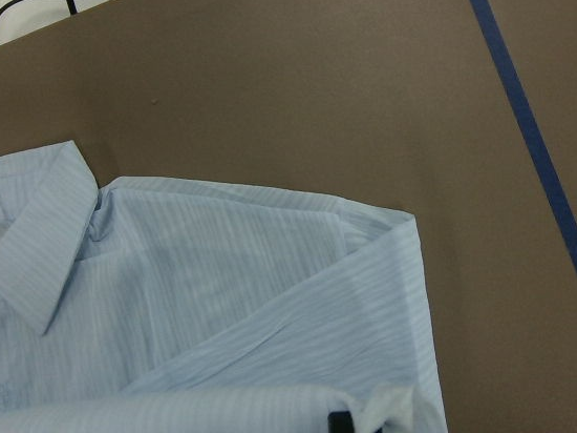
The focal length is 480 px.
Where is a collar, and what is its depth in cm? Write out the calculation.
Location: (27, 267)
Endpoints: (34, 149), (41, 334)
Size in the image = √((41 − 34)² + (334 − 149)²) = 185 px
True size ≈ 12.0 cm
Distance = focal length × true size ÷ size in the image = 480 × 12.0 ÷ 185 = 31.1 cm
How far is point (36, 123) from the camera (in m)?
0.33
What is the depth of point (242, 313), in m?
0.30
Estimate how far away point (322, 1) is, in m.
0.31
